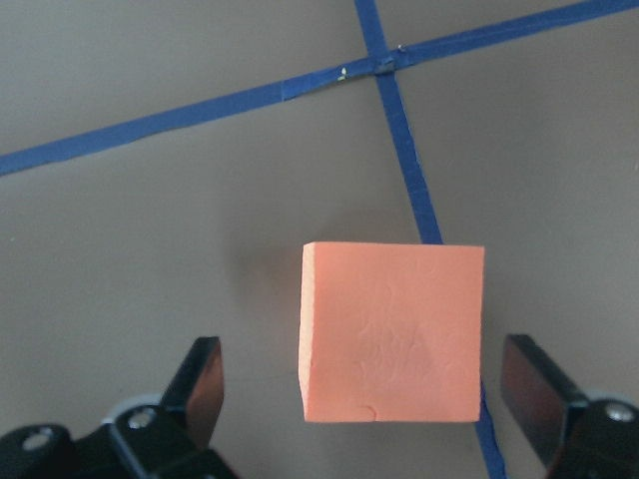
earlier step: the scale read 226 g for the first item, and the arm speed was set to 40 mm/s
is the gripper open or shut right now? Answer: open
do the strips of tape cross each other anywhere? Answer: yes, two strips of tape cross near the top of the photo.
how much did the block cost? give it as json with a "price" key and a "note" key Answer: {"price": null, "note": "can't tell the price from the photo"}
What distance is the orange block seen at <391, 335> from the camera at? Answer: 161 mm
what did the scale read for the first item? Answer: 226 g
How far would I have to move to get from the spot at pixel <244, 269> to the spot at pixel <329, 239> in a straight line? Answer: 42 mm
